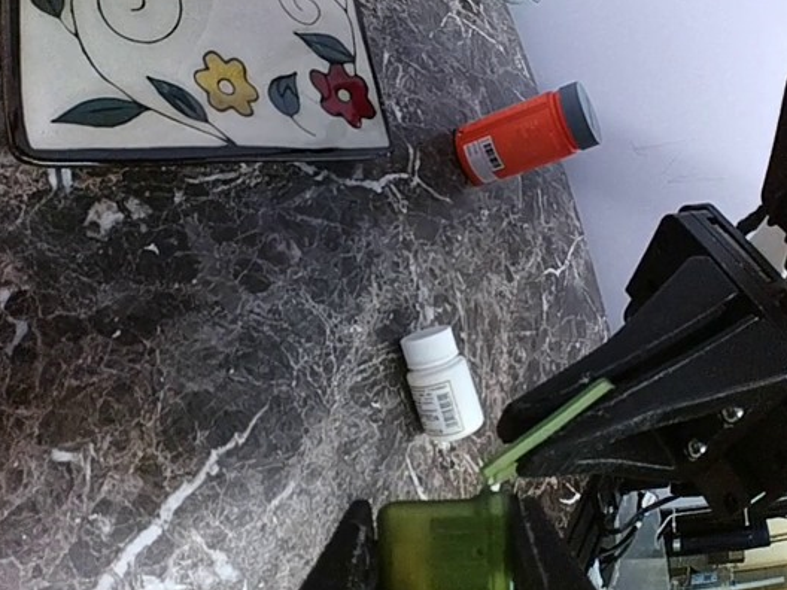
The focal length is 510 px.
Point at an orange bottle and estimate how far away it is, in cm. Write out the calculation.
Location: (522, 139)
Opposite edges: (513, 104), (537, 167)
Size in pixels = sqrt((537 - 513)^2 + (167 - 104)^2) = 67 px
True size: about 5.1 cm
Distance = focal length * true size / size in pixels = 510 * 5.1 / 67 = 38.8 cm
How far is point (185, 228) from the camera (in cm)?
18.4
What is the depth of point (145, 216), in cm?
16.9
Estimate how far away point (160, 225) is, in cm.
17.4
